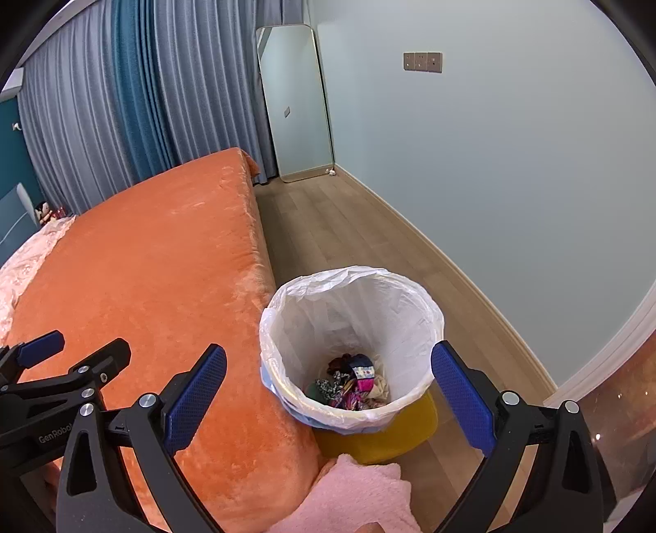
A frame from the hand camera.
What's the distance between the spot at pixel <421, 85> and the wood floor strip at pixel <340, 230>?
Around 91.6 centimeters, point to point.
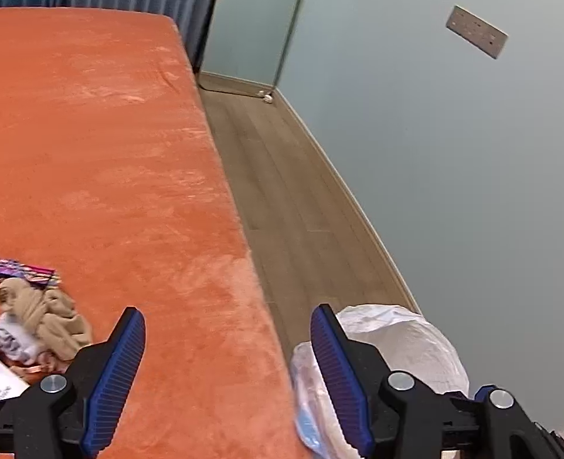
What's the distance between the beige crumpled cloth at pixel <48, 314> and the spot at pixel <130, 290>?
Around 12.7 centimeters, point to point.
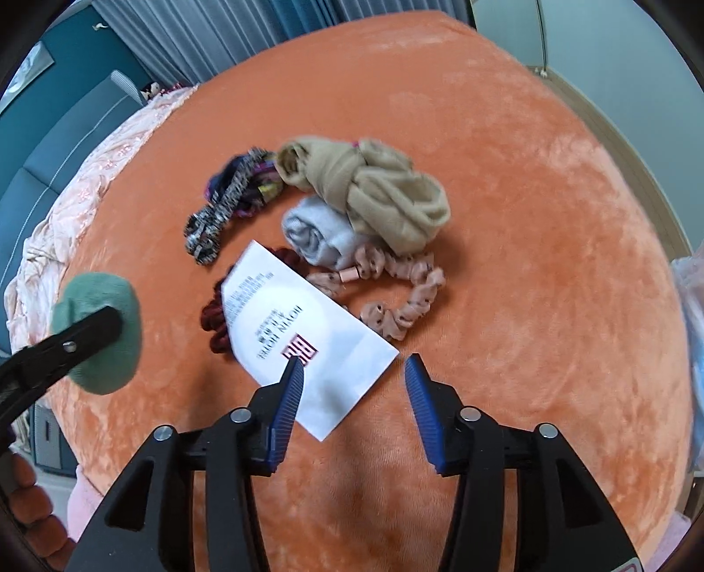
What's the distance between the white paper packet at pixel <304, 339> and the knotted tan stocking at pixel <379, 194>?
Around 8.8 centimeters, point to point.
